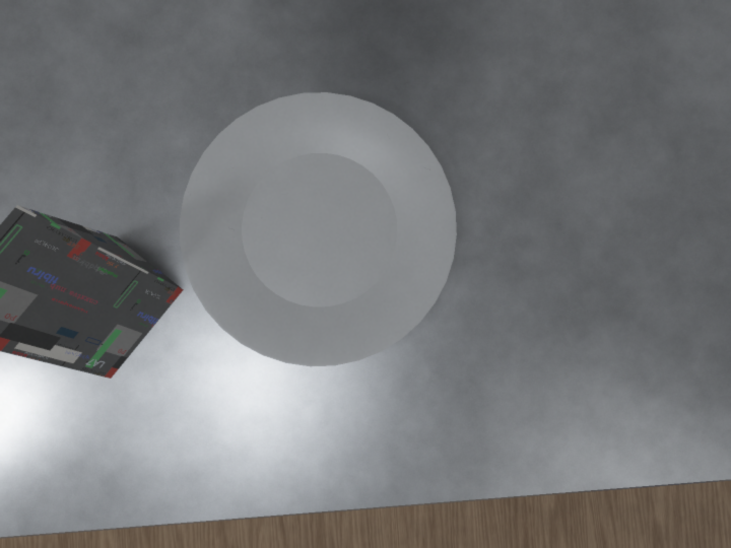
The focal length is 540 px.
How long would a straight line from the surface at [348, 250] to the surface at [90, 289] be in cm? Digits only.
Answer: 22
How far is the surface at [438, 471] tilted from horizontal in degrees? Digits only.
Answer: 0
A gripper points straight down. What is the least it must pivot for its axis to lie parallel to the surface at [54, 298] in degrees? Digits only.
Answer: 28
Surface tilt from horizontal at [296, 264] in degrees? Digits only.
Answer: 0
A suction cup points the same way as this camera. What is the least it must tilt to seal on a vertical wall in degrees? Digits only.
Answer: 86
